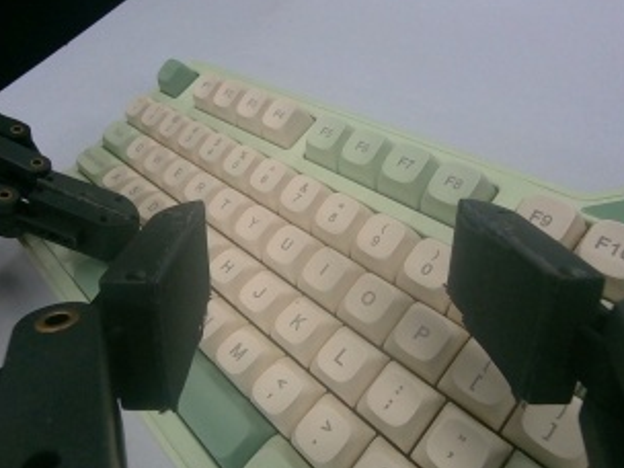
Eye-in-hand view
pixel (452, 111) depth (cm): 21.8
more distant of pixel (399, 25) / pixel (159, 193): pixel (399, 25)
pixel (91, 109) depth estimate (cm): 33.3
